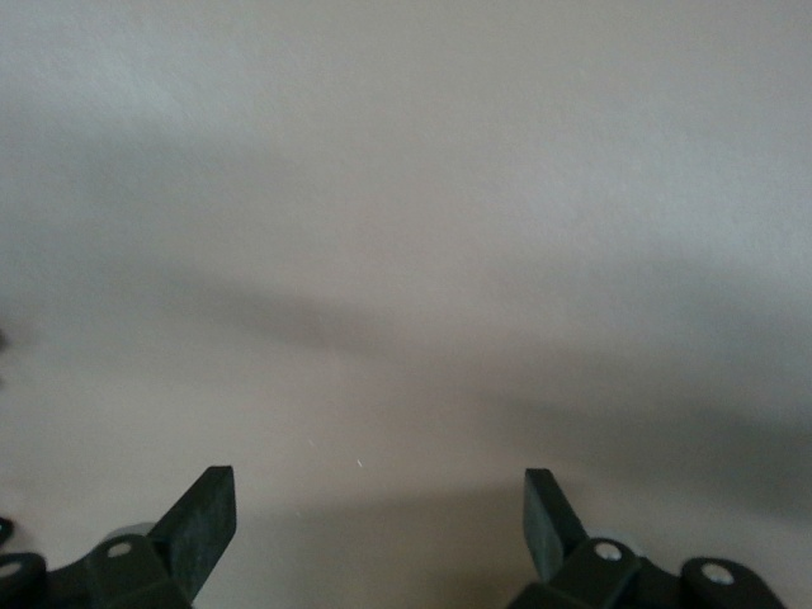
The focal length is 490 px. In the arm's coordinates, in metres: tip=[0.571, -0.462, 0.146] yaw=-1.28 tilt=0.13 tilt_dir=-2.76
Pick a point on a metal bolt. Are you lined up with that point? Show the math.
Metal bolt: pixel (714, 571)
Where the gripper would land: (390, 355)
Gap right in the picture ≈ 0.071 m
Gap up in the picture ≈ 0.024 m (measured in the arm's xy plane; from this camera angle, the point appears below the landing spot)
Picture right, in the arm's axes = (cos(yaw), sin(yaw)) = (cos(-1.28), sin(-1.28)) = (0.287, -0.958)
Picture up, in the arm's axes = (-sin(yaw), cos(yaw)) = (0.958, 0.287)
Move = gap right × picture right + gap up × picture up = 0.071 × (0.287, -0.958) + 0.024 × (0.958, 0.287) = (0.043, -0.061) m
Target = tip + move = (0.571, -0.462) + (0.043, -0.061) = (0.614, -0.523) m
Distance to move = √(0.043² + (-0.061)²) = 0.075 m
Lined up (within 0.02 m)? 0.075 ≥ 0.02, so no
